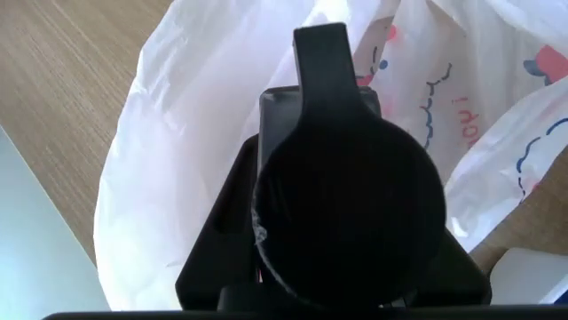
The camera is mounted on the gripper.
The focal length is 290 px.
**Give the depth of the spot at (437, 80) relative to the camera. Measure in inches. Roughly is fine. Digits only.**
8

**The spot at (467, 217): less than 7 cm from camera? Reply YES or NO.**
NO

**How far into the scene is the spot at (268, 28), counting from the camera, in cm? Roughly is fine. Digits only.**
22

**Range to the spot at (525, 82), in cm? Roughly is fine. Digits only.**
17

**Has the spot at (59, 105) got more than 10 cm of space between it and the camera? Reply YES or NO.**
YES

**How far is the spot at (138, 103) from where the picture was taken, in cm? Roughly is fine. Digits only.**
18

